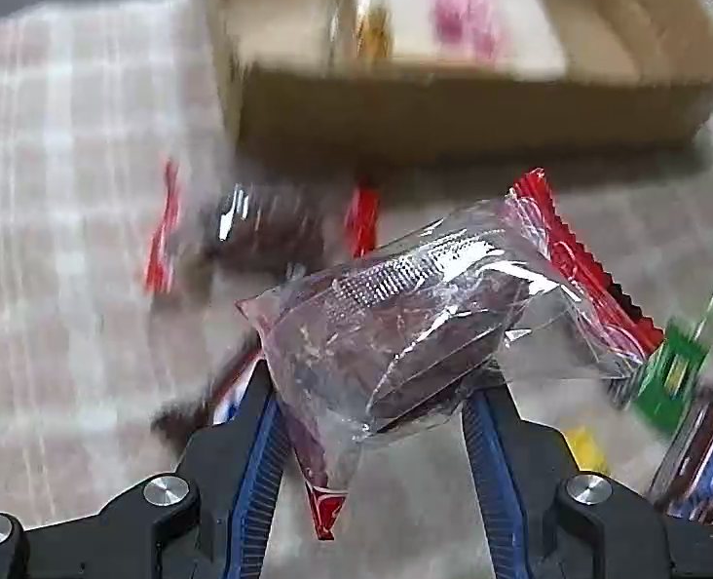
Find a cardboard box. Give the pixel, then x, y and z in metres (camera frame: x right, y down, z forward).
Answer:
(438,119), at (0.031, -0.063, 0.216)

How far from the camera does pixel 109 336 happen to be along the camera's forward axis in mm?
192

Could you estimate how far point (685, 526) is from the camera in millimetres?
75

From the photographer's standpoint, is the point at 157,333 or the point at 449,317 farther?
the point at 157,333

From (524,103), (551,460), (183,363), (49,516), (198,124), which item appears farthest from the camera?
(198,124)

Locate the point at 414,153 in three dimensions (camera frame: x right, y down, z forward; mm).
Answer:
(23, -55, 237)

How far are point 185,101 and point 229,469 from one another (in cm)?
19.2

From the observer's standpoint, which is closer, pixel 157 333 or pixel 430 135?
pixel 157 333

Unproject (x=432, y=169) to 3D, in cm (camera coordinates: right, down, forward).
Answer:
(3.3, -5.1, 25.3)

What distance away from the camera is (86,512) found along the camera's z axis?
166 millimetres

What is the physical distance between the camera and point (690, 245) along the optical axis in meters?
0.27

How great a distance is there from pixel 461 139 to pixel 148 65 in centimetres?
14.2

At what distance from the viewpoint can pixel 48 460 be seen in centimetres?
17.0

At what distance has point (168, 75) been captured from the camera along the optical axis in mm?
244

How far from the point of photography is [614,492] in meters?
0.08

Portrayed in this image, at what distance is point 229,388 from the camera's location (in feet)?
0.57

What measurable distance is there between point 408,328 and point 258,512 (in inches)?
1.68

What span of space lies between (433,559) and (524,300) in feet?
0.38
